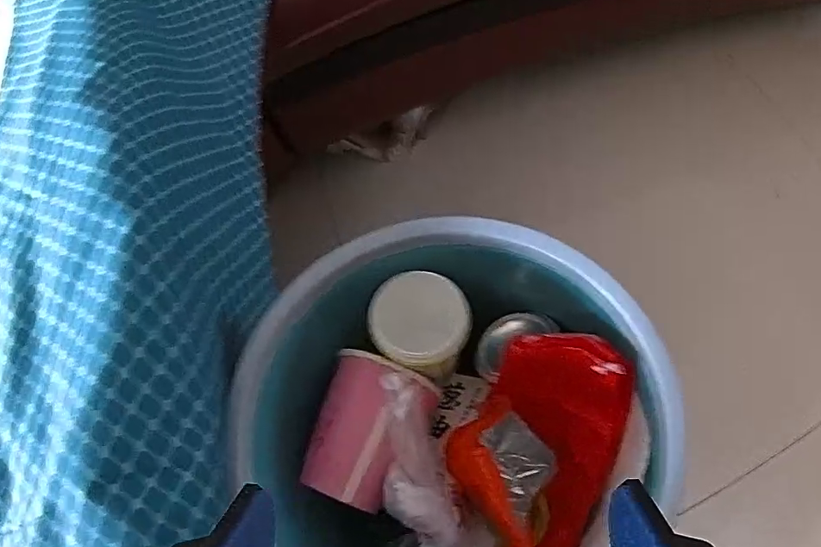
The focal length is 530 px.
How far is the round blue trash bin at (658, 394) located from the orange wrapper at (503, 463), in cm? Roughly 8.8 cm.
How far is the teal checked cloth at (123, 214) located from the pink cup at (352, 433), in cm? Roughly 17.4 cm.
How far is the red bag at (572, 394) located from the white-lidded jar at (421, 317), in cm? Roughly 9.2 cm.
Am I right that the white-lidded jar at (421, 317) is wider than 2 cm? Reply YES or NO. YES
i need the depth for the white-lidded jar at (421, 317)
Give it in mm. I'd estimate 290 mm.
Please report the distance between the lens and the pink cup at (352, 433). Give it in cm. The camera is 29.8 cm from the pink cup at (352, 433).
